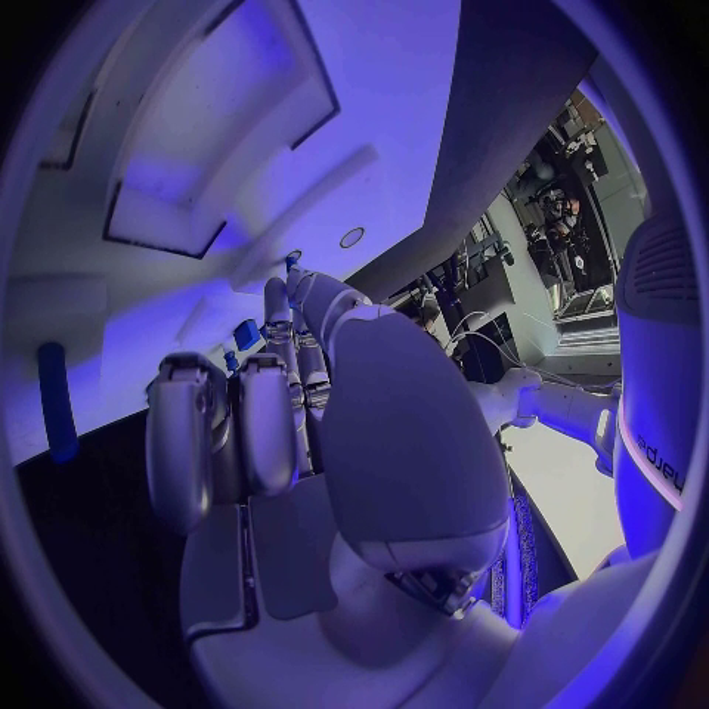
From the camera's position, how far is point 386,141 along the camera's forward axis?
82 mm

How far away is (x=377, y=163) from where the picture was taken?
3.72 inches

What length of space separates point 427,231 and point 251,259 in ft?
0.82

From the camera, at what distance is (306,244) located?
0.411 ft

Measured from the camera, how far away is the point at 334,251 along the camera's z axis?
0.16m

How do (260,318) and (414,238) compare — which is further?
(414,238)

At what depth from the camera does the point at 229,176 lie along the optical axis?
0.04 meters

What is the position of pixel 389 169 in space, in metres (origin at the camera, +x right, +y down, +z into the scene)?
(0.025, -0.094, 0.104)

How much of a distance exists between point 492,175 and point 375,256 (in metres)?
0.18

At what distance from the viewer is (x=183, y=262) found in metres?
0.08

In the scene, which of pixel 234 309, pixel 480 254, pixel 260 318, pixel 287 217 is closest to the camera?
pixel 287 217

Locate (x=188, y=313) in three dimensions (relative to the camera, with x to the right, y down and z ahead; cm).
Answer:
(-11.2, -2.2, 10.9)

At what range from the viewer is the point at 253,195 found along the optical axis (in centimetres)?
7.2

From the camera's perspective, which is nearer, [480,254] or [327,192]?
[327,192]

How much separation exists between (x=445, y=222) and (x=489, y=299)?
136.9 cm

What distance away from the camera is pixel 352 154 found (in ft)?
0.27

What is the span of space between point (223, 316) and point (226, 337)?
4.0cm
